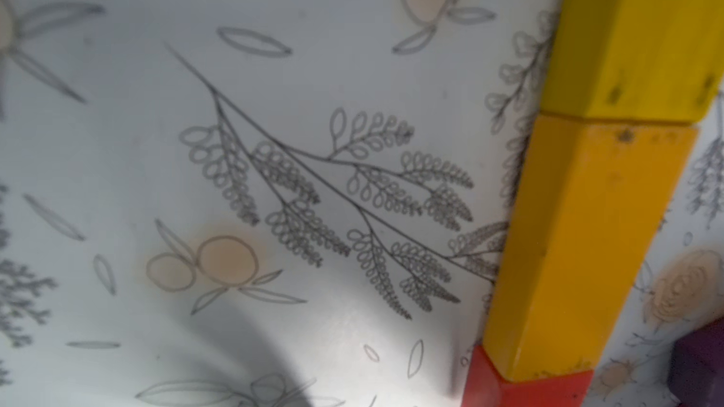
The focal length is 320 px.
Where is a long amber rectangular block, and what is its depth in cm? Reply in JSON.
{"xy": [588, 220], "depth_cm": 6.6}
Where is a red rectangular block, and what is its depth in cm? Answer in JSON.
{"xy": [527, 406], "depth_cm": 9.0}
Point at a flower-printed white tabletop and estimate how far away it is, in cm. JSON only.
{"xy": [263, 111], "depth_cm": 5.7}
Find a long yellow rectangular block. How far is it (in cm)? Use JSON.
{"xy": [647, 36], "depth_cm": 5.3}
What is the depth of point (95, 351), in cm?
6.9
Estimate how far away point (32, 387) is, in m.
0.07
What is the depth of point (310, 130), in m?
0.06
